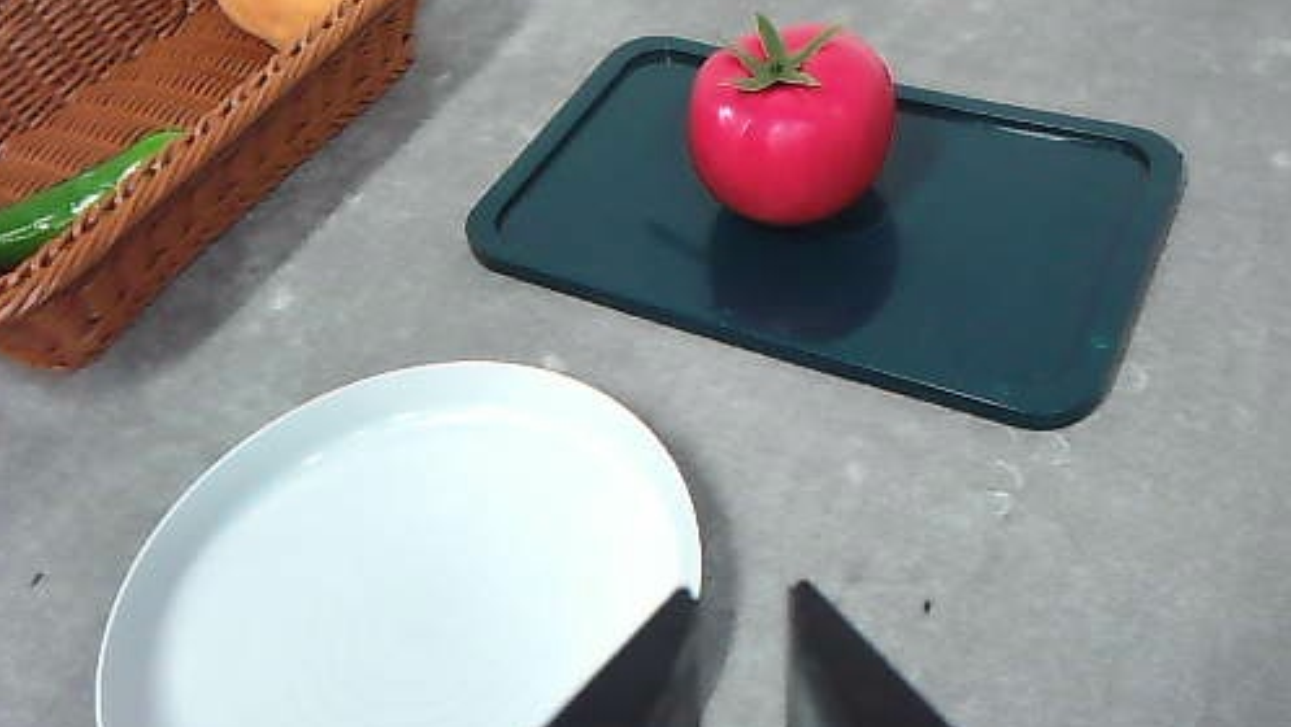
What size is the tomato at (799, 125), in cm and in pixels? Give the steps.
Physical span ~ 7.7 cm
Opposite edges: (688, 107), (888, 140)
Span in pixels = sqrt((888 - 688)**2 + (140 - 107)**2) = 203 px
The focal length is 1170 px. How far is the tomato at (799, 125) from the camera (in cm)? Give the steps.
Depth = focal length * physical span / span in pixels = 1170 * 7.7 / 203 = 44.4 cm
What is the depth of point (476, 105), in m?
0.558
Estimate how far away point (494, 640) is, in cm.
36.3
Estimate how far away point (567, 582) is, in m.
0.373
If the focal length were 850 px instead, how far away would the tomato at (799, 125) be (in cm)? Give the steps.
Depth = focal length * physical span / span in pixels = 850 * 7.7 / 203 = 32.2 cm
